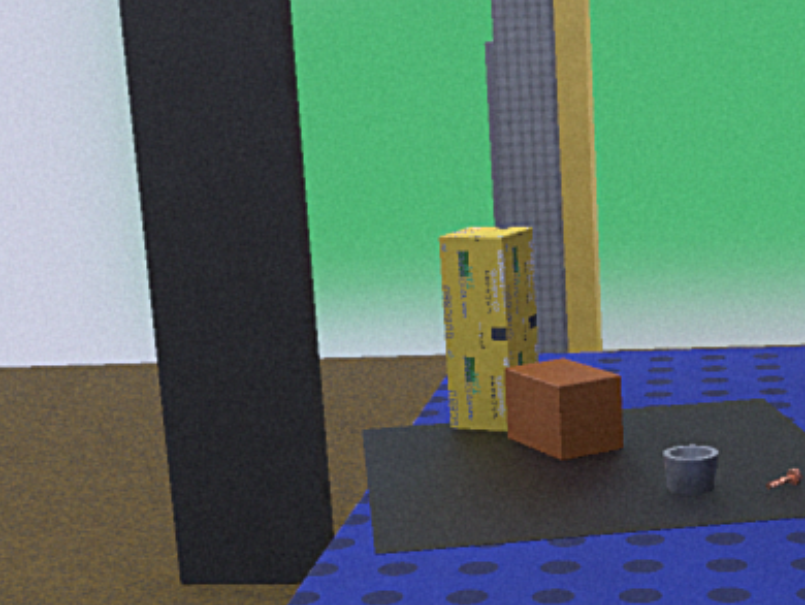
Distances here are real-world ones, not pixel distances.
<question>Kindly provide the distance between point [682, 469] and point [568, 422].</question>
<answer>11.6 cm</answer>
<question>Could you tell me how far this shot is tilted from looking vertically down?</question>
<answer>81 degrees</answer>
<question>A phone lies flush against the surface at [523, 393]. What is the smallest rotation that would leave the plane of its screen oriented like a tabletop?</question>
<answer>90 degrees</answer>
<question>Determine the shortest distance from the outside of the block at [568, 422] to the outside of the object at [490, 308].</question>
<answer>1.3 cm</answer>
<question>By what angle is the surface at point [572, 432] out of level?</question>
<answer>90 degrees</answer>
